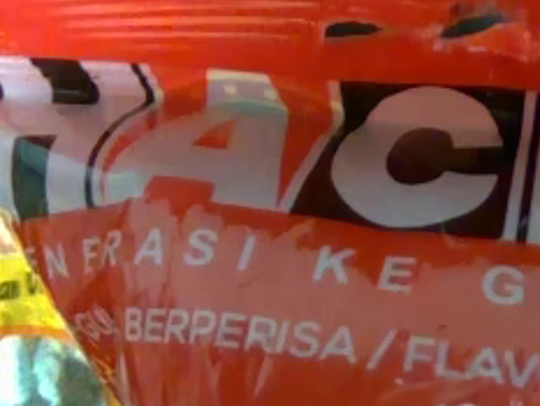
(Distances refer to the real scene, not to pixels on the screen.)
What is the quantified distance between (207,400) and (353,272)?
0.017 meters

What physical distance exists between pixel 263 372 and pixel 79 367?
9.7 centimetres

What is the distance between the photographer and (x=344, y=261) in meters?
0.071

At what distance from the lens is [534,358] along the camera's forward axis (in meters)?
0.060

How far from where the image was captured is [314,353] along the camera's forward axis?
6.5cm

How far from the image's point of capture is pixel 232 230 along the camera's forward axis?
3.01 inches

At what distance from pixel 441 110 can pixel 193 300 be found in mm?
34

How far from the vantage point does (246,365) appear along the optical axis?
6.6 cm

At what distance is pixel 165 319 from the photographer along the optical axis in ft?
0.236

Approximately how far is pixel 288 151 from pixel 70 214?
0.92 inches

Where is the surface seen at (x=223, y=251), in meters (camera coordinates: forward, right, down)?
(0.075, -0.004, 0.005)

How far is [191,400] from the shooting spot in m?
0.067

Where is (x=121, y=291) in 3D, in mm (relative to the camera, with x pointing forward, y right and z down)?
(76, -14, 9)

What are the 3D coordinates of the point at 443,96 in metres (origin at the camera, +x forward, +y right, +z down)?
(0.082, 0.019, -0.012)

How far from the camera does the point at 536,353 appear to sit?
0.199 feet

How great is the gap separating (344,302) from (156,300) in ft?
0.059

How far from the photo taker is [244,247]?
7.5 centimetres
